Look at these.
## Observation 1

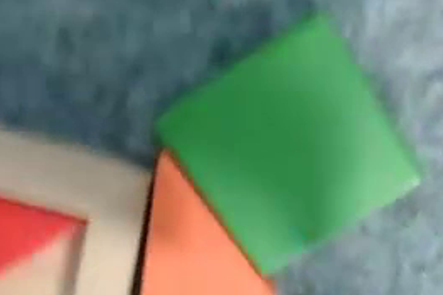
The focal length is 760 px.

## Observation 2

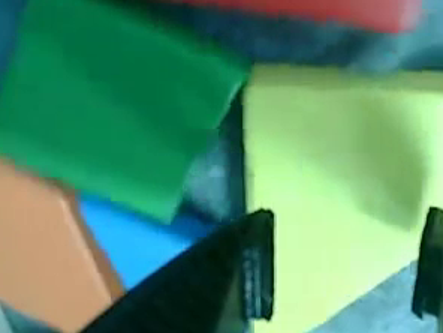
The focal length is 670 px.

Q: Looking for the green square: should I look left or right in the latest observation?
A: left
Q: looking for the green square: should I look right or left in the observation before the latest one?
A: right
